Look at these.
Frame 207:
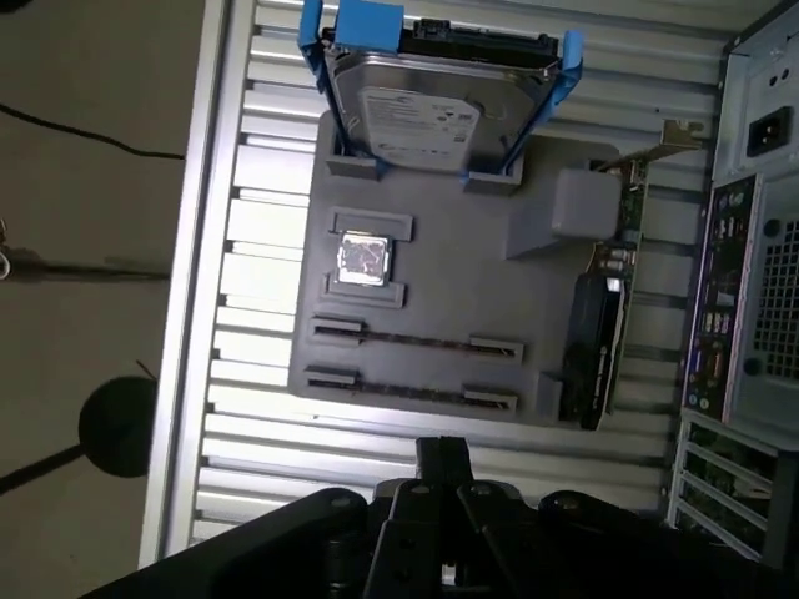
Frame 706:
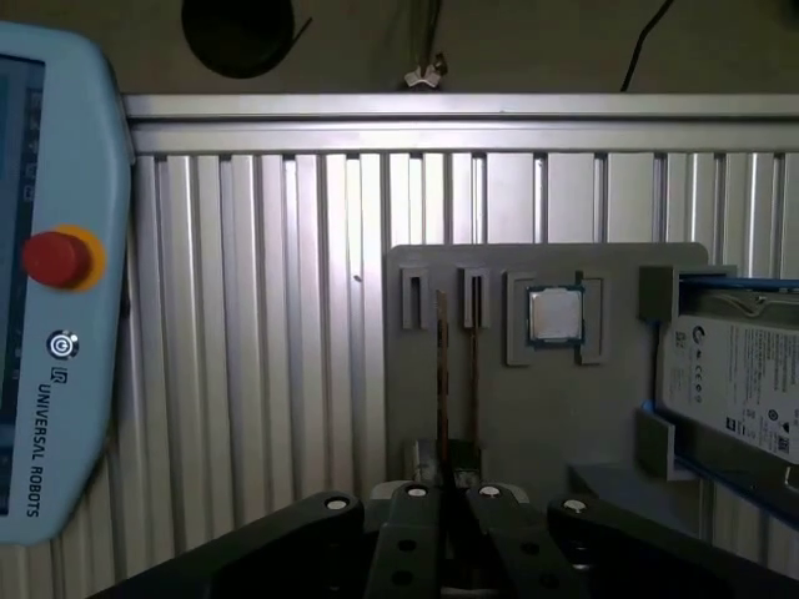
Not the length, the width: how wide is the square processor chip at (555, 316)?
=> 3 cm.
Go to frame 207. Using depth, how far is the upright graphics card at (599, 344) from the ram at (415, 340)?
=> 12 cm.
